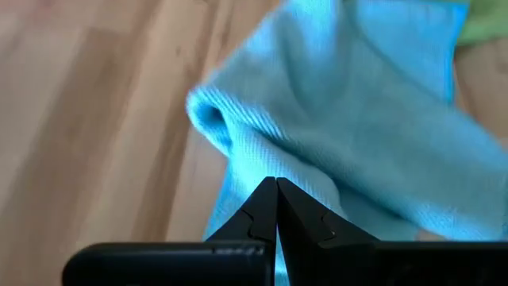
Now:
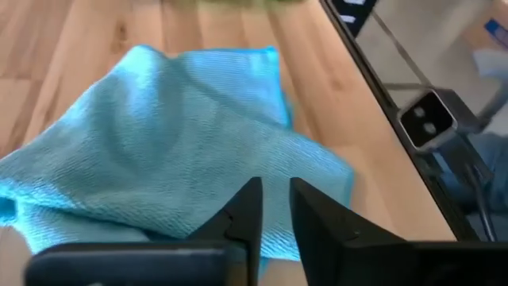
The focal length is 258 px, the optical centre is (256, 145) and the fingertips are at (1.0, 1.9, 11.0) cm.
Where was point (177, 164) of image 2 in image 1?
[346, 116]
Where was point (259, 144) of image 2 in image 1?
[420, 113]
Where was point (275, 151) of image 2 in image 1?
[436, 124]
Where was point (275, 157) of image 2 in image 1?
[436, 131]
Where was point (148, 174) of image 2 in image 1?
[324, 119]
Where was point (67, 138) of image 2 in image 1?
[258, 68]
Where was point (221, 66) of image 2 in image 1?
[394, 20]
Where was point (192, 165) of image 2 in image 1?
[359, 120]
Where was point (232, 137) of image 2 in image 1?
[395, 100]
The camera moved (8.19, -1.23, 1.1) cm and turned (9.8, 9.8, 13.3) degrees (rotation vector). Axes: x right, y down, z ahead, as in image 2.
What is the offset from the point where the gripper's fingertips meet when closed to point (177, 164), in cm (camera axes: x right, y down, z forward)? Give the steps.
Match in image 1: (346, 116)
Lens distortion: small
With the camera's turn undone = (346, 116) rotated by (-9.8, -9.8, -13.3) degrees = (295, 146)
Disparity in x = 295 − 177 = 118 px
Pixels from centre = 295 − 256 = 39 px
Depth = (focal length × move right − pixels from centre × move ahead) / disparity = (258 × 8.19 − 39 × 1.1) / 118 = (2113.02 − 42.9) / 118 = 2070.12 / 118 = 17.5 cm
Right of the camera = (x − centre x) × depth / focal length = (177 − 256) × 17.5 / 258 = -5.4 cm
Down from the camera = (y − centre y) × depth / focal length = (164 − 145) × 17.5 / 258 = 1.3 cm
From the fingertips = (right, down, depth) − fingertips = (-5.4, 1.3, 17.5) − (1.0, 1.9, 11.0) = (-6.4, -0.6, 6.5) cm
Would the fingertips close on that exact spot? no
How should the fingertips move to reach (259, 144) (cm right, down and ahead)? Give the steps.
Match in image 1: (420, 113)
Lens distortion: small
With the camera's turn undone = (420, 113) rotated by (-9.8, -9.8, -13.3) degrees = (356, 129)
Disparity in x = 356 − 259 = 97 px
Pixels from centre = 356 − 256 = 100 px
Depth = (focal length × move right − pixels from centre × move ahead) / disparity = (258 × 8.19 − 100 × 1.1) / 97 = (2113.02 − 110) / 97 = 2003.02 / 97 = 20.6 cm
Right of the camera = (x − centre x) × depth / focal length = (259 − 256) × 20.6 / 258 = 0.2 cm
Down from the camera = (y − centre y) × depth / focal length = (144 − 145) × 20.6 / 258 = -0.1 cm
From the fingertips = (right, down, depth) − fingertips = (0.2, -0.1, 20.6) − (1.0, 1.9, 11.0) = (-0.8, -2.0, 9.6) cm
Would the fingertips close on that exact spot? no
